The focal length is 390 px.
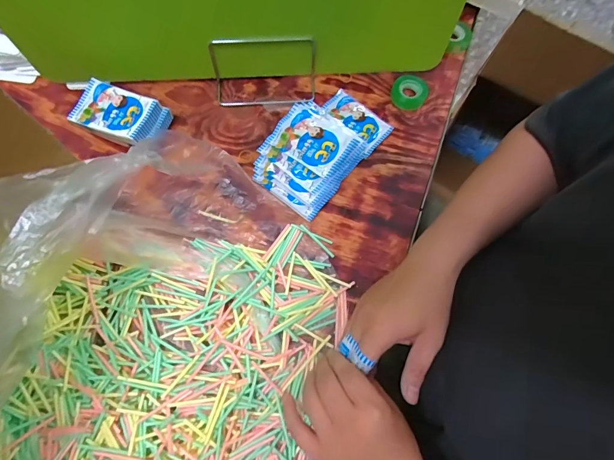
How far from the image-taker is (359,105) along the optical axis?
578 mm

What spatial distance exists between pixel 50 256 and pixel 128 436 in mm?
223

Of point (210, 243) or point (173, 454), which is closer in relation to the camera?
point (173, 454)

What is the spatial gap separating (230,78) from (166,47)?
0.321ft

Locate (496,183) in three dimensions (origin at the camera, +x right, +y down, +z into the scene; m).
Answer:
(0.201, -0.049, 0.408)

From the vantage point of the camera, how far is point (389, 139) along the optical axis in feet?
1.843

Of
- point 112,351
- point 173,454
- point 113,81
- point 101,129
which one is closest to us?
point 173,454

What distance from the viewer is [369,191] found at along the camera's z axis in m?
0.537

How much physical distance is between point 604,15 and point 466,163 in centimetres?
124.1

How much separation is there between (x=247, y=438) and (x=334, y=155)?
13.81 inches

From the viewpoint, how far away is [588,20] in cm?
151.5

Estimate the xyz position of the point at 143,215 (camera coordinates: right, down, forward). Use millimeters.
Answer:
(-202, -18, 478)

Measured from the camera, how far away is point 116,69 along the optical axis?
558 mm

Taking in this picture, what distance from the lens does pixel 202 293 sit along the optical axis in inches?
19.06

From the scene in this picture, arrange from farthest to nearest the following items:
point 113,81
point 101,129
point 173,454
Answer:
point 113,81
point 101,129
point 173,454

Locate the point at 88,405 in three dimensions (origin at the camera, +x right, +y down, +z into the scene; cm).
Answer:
(-23.7, 19.0, 41.7)

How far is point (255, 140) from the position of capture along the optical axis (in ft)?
1.841

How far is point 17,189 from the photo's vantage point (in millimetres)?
345

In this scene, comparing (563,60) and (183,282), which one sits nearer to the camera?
(183,282)

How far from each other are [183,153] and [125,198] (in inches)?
3.72

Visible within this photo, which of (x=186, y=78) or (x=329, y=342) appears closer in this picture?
(x=329, y=342)

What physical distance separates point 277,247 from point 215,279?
8.8 cm

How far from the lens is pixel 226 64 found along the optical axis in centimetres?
56.1
